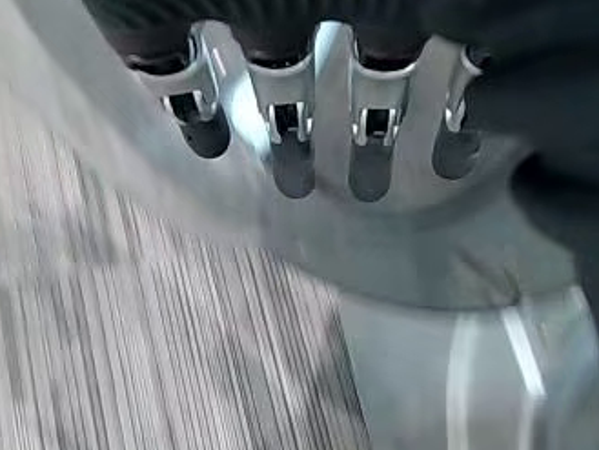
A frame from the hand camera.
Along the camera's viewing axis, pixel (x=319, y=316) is 67 centimetres out.
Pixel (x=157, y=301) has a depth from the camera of 64 centimetres.
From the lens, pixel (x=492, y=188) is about 25 centimetres away.
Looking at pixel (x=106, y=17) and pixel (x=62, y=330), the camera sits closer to pixel (x=106, y=17).
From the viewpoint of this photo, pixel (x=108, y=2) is 9 centimetres away.
